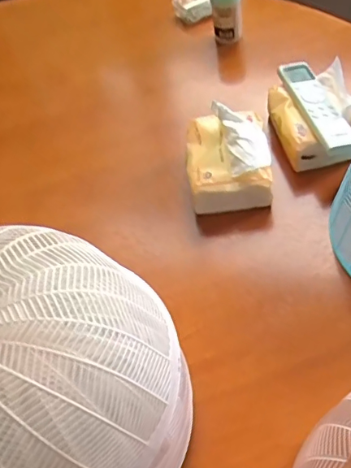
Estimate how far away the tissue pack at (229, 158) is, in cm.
61.7
